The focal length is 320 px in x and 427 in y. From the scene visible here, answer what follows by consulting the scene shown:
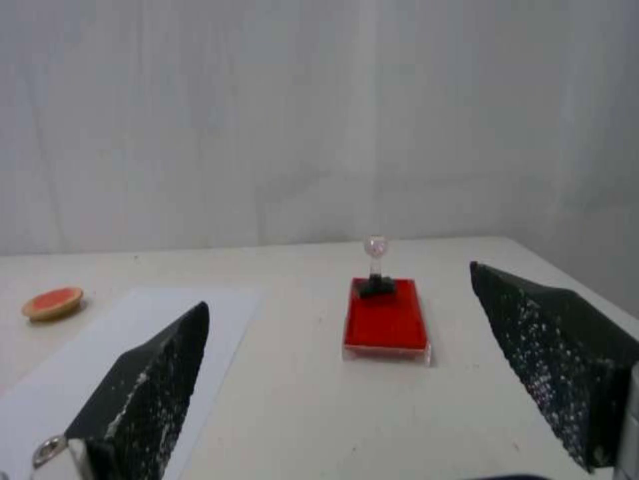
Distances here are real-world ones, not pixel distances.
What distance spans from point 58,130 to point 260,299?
477 millimetres

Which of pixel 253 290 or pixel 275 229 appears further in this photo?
pixel 275 229

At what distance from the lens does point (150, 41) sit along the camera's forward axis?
1.830ft

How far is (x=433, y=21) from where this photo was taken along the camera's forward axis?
1.807 feet

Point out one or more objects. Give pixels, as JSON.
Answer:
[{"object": "stamp", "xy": [375, 269]}]

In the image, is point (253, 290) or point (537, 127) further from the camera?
point (537, 127)

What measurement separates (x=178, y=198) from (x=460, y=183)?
0.539 m

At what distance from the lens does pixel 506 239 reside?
1.999 ft

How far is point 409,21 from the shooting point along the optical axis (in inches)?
21.69

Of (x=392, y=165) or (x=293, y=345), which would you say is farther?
(x=392, y=165)

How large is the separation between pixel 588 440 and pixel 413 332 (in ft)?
0.932

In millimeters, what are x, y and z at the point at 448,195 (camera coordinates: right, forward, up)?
(245, 613, 67)

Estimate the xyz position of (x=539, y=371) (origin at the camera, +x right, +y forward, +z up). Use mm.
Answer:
(61, 89, -27)

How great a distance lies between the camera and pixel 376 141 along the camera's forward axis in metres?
0.594

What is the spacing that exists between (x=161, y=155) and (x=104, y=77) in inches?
5.42

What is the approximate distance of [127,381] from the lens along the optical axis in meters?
0.079

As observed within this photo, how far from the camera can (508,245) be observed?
591 millimetres

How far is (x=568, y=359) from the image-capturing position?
0.255 feet
